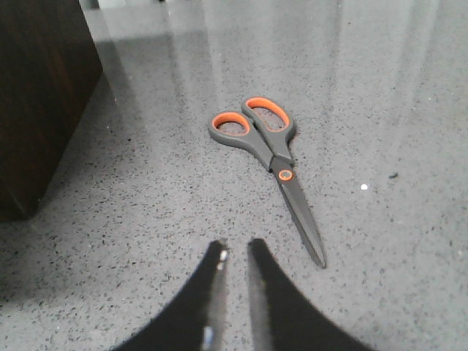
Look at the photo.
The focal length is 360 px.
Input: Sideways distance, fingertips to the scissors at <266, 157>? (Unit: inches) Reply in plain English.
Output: About 1.1 inches right.
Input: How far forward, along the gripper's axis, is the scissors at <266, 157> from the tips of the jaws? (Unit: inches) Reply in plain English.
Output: Around 7.5 inches to go.
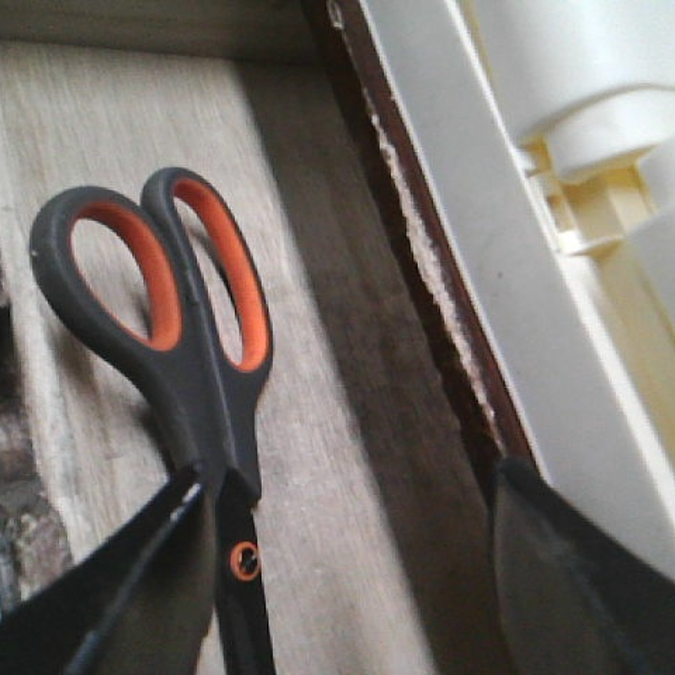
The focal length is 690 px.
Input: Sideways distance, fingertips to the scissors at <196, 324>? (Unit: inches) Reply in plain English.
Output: About 1.9 inches left.
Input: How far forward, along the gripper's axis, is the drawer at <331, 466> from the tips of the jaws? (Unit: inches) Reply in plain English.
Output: Around 3.8 inches to go.
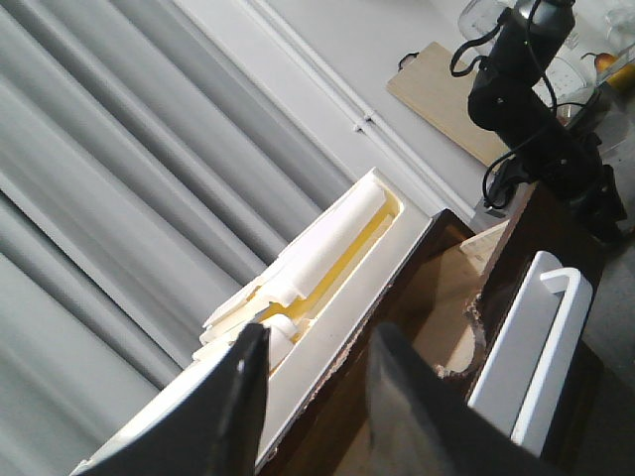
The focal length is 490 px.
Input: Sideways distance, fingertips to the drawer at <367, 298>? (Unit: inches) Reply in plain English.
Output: About 1.7 inches right.
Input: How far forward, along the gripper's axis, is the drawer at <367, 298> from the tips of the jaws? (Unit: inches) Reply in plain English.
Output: Around 9.5 inches to go.
